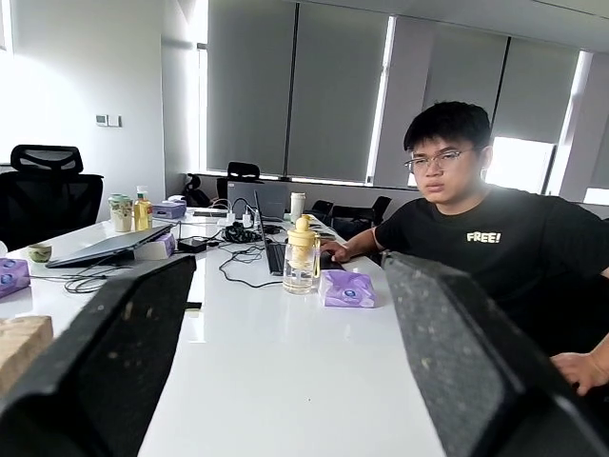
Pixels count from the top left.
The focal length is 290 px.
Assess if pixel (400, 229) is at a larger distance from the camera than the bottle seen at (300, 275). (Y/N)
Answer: Y
